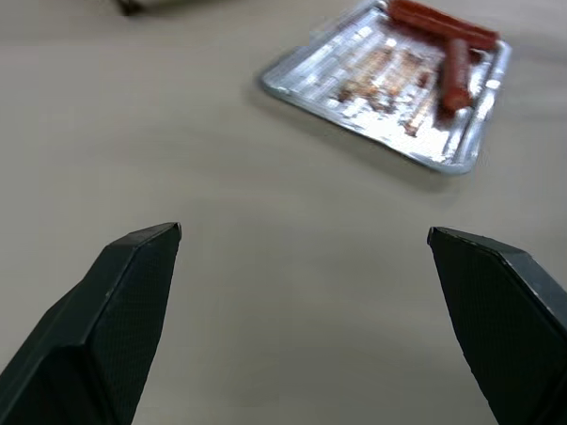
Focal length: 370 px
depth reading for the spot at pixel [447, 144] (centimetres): 23.7
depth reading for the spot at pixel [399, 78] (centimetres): 28.4
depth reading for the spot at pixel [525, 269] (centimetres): 7.0
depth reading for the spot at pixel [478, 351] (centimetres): 7.6
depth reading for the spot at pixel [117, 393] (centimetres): 6.3
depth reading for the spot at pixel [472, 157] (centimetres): 22.6
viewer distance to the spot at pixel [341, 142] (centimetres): 22.1
